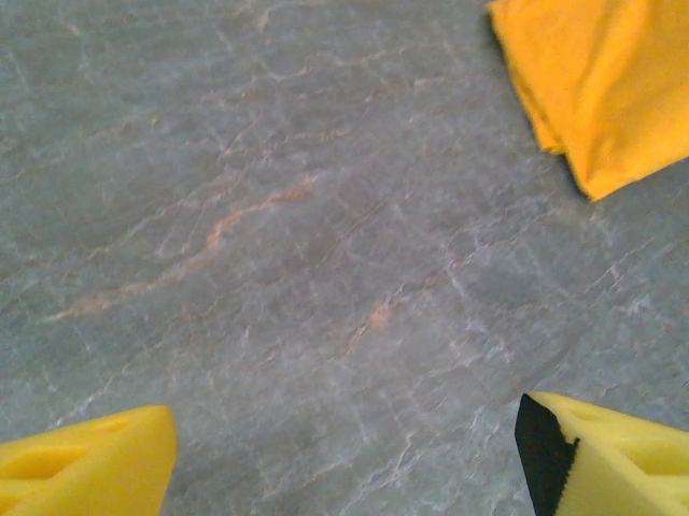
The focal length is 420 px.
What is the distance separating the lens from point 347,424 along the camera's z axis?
23.5cm

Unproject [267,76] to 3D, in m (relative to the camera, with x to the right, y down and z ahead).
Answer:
(-0.055, -0.139, 0.322)

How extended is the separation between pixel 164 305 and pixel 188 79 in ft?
0.562

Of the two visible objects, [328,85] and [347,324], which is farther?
[328,85]

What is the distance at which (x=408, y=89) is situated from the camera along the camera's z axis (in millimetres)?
351

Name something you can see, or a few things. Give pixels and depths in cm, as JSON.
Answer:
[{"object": "orange t-shirt", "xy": [603, 87], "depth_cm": 34.5}]

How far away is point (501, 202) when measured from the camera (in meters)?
0.324

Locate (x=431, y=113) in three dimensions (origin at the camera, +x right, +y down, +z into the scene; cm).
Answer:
(7.5, -11.9, 34.6)

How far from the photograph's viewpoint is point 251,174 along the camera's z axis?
0.936ft

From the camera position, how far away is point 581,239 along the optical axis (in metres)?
0.328

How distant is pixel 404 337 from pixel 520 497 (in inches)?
4.36

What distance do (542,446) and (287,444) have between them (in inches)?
6.63

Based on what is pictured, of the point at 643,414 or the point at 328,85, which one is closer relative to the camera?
the point at 643,414

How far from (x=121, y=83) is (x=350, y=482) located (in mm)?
295

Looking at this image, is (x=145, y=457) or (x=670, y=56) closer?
(x=145, y=457)

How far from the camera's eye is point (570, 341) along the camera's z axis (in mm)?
289

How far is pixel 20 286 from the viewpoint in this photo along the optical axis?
226 mm

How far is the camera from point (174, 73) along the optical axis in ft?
0.998
